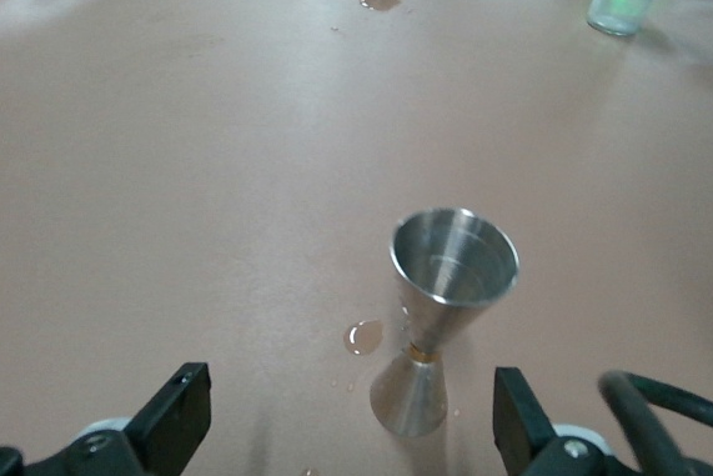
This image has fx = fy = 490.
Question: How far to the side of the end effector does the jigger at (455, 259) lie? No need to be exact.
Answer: 4cm right

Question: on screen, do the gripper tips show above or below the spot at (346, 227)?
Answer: below

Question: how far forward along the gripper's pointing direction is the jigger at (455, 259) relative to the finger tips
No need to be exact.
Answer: 4cm

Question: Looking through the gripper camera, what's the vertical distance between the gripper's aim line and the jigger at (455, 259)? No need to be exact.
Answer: 4cm up

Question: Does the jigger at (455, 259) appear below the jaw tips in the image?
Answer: no

